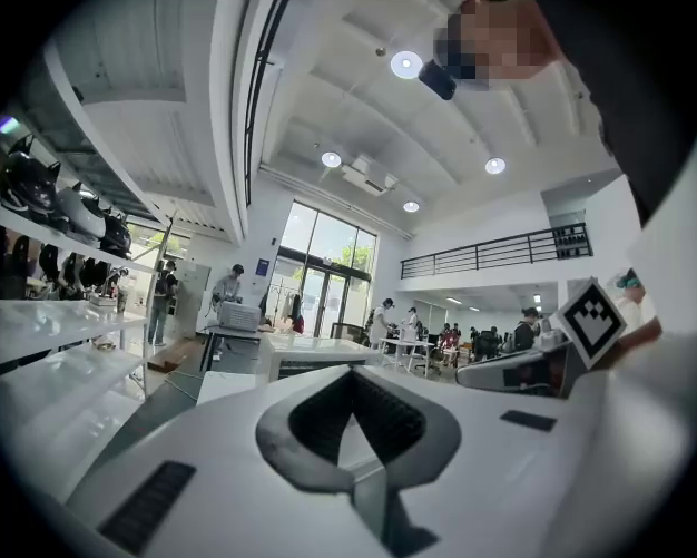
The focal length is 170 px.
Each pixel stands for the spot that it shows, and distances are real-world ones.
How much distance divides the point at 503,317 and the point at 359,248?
242.68 inches

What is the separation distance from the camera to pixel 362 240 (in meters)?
6.675

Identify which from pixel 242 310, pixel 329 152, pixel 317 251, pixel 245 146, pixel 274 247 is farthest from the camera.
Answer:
pixel 317 251

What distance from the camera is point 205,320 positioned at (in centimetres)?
343.7

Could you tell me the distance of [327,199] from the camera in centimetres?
555.5

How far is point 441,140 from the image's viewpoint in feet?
12.539

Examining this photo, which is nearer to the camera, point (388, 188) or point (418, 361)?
point (418, 361)

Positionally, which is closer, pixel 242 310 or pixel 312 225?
pixel 242 310

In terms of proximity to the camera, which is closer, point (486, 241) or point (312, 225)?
point (486, 241)

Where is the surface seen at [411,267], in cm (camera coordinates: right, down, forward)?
(253.6, -45.5, 656.0)

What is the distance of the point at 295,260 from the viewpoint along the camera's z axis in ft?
17.258

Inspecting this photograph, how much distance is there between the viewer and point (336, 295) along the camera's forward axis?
19.442ft

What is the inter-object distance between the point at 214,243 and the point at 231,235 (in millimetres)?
975

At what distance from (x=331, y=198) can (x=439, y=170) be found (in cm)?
381.2

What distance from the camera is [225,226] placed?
305.3 cm

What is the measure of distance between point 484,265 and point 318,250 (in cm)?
528.7

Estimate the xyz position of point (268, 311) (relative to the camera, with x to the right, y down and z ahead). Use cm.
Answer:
(-230.1, 92.9, 456.7)

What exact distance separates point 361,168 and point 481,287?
5.081 meters

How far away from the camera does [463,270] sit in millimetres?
4714

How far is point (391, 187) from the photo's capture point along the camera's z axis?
221.19 inches

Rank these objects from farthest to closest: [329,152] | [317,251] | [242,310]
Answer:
[317,251] > [329,152] > [242,310]

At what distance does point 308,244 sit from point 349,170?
2.712 meters

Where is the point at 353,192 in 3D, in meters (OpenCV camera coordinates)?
(0.186, -3.263, 5.933)
